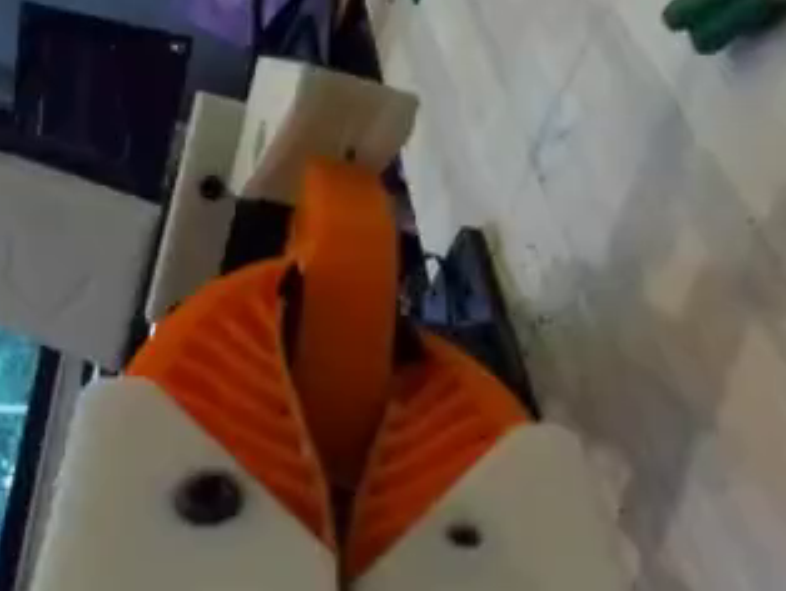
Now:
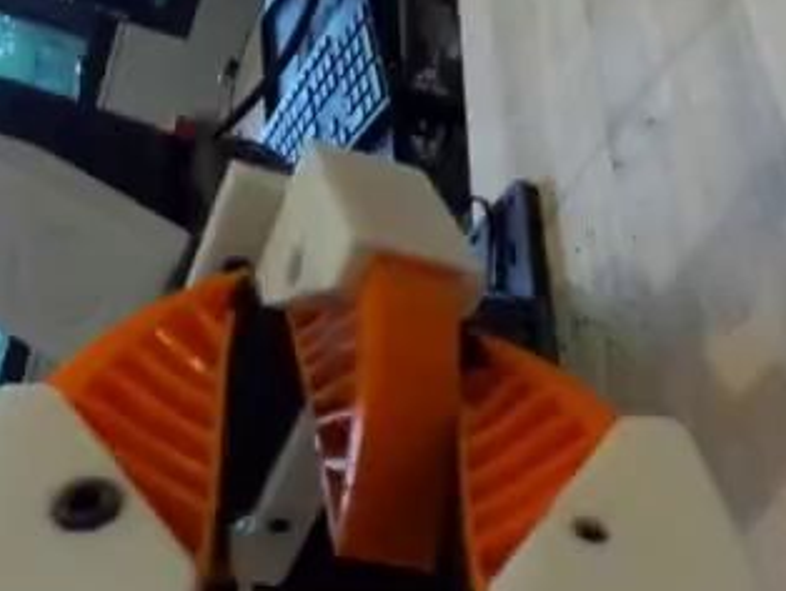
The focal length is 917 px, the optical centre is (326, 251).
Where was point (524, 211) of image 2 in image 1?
[473, 252]
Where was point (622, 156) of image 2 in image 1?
[545, 171]
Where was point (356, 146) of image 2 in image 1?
hidden
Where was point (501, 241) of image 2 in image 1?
[457, 282]
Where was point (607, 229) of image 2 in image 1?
[544, 234]
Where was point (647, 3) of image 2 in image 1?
[542, 45]
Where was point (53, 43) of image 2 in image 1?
hidden
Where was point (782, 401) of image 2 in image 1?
[713, 301]
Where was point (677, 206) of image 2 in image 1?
[597, 188]
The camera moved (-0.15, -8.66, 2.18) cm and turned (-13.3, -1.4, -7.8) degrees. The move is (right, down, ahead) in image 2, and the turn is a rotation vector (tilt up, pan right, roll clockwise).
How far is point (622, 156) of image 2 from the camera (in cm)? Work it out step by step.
Match in image 1: (545, 171)
Lens distortion: small
With the camera's turn undone = (545, 171) rotated by (13.3, 1.4, 7.8) degrees = (604, -18)
Disparity in y = -18 − 156 = -174 px
Pixels from centre = -18 − 251 = -269 px
Depth = (focal length × move down − pixels from centre × move ahead) / disparity = (917 × (-8.66) − (-269) × 2.18) / (-174) = (-7941.22 − (-586.42)) / (-174) = -7354.8 / (-174) = 42.3 cm
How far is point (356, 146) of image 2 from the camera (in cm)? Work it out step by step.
Match in image 1: hidden, so can't triangulate
Depth by eye ≈ 79.0 cm
